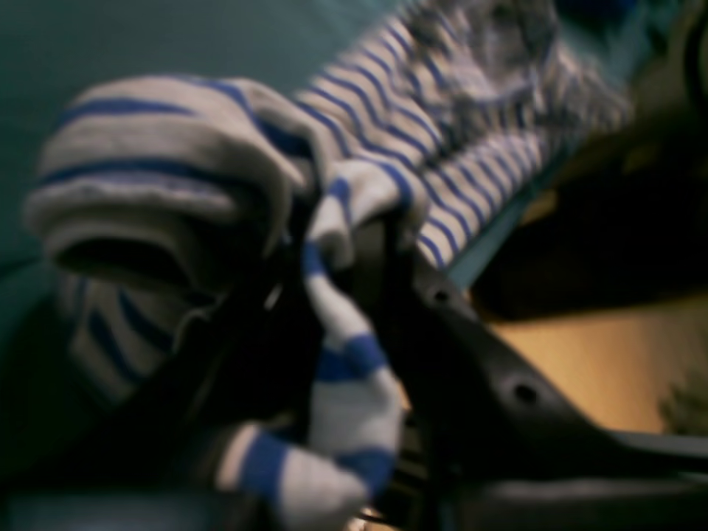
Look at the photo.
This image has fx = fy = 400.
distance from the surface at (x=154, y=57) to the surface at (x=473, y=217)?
22 centimeters

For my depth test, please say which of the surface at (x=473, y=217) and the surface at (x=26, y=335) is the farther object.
the surface at (x=473, y=217)

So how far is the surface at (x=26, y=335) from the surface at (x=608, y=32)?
65 centimeters

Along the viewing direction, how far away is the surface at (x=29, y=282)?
17 centimeters

